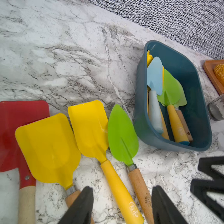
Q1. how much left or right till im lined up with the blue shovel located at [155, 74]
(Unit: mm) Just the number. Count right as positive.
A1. 85

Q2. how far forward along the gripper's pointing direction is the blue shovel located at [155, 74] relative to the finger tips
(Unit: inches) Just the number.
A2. 10.4

